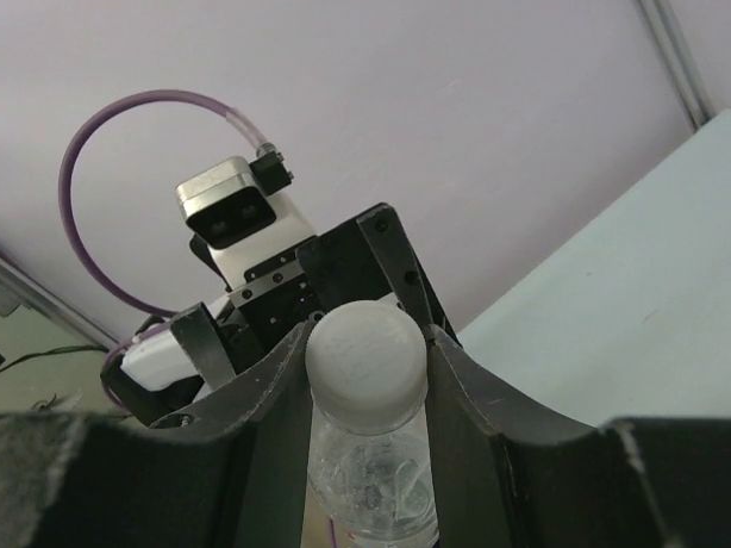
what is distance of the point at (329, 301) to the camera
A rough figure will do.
Roughly 11in.

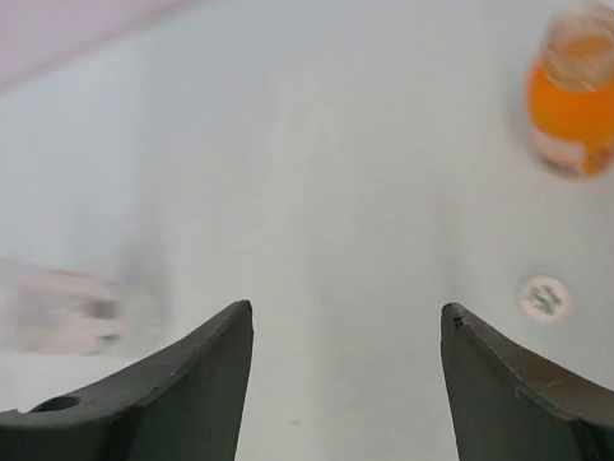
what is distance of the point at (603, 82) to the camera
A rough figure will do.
Roughly 10in.

